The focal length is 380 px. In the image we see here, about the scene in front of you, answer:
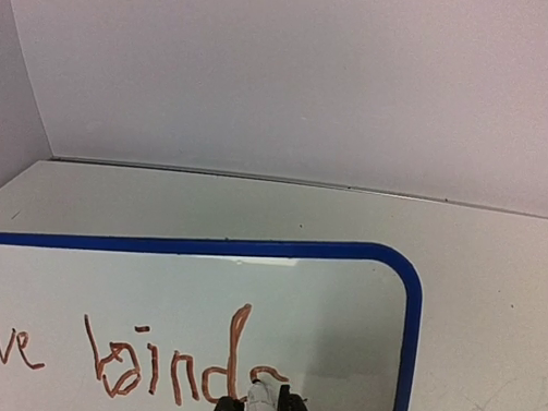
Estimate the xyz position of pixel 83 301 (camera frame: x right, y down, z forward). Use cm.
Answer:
(-8.2, 4.1, 14.3)

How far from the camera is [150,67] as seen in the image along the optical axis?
1.956ft

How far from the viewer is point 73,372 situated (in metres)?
0.145

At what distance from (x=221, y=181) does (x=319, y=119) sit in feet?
0.601

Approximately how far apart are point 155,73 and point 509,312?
2.054 feet

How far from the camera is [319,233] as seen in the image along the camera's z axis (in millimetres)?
469

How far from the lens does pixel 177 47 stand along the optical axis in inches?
22.11

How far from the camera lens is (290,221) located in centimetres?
49.3

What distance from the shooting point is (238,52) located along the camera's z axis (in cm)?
53.6

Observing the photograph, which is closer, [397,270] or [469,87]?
[397,270]

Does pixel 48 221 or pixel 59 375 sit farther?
pixel 48 221

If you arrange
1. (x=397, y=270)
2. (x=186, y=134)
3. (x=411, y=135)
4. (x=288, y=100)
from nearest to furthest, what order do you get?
(x=397, y=270) → (x=411, y=135) → (x=288, y=100) → (x=186, y=134)

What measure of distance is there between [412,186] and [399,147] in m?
0.069

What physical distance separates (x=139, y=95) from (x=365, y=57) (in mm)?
401

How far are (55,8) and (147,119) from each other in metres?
0.311

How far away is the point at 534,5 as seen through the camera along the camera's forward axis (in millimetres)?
354

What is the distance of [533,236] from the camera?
434 millimetres

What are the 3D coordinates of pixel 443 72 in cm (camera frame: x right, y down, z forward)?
(22.9, -18.0, 45.1)

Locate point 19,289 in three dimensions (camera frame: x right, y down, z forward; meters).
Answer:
(-0.122, 0.039, 0.149)

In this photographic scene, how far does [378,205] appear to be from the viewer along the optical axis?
0.516m

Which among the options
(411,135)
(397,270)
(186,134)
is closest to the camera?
(397,270)

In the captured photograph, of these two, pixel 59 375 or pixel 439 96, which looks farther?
pixel 439 96

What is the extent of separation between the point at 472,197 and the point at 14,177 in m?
0.921
